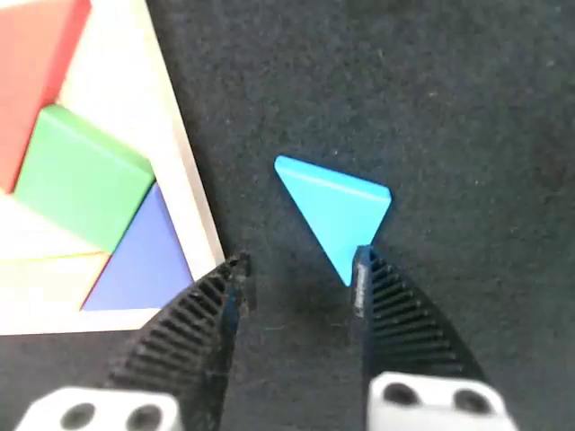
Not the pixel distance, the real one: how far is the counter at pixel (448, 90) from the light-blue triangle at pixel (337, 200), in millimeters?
They're about 45 mm apart.

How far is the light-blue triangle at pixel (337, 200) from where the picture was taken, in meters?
It's about 0.129 m away.

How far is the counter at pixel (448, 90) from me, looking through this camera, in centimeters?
The camera is 11.5 cm from the counter at pixel (448, 90).

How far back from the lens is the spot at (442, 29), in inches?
It's about 4.2 in away.

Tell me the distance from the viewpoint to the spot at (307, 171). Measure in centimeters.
Depth: 12.7 cm.

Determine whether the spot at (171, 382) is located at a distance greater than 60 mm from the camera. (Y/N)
Y.

